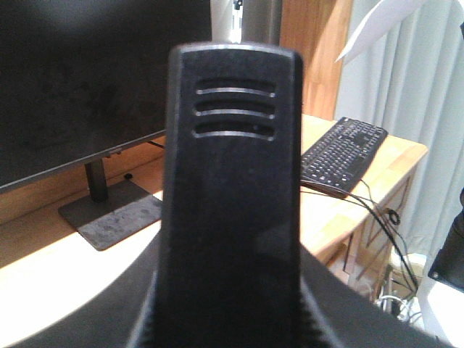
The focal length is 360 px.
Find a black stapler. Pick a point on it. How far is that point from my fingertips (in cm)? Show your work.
Where the fingertips would meet: pixel (222, 249), depth: about 12.0 cm
Black stapler: pixel (232, 203), depth: about 7.8 cm
Ahead = object depth - fingertip depth = 7.8 - 12.0 = -4.2 cm
Right of the fingertips: about 0.2 cm
Down from the fingertips: about -2.1 cm
Total distance = sqrt(ahead^2 + right^2 + down^2) = sqrt((-4.2)^2 + 0.2^2 + (-2.1)^2) = 4.7 cm
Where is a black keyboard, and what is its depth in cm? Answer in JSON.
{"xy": [345, 153], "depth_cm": 94.9}
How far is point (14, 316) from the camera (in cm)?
54.8
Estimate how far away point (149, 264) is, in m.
0.09
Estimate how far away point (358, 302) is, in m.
0.07
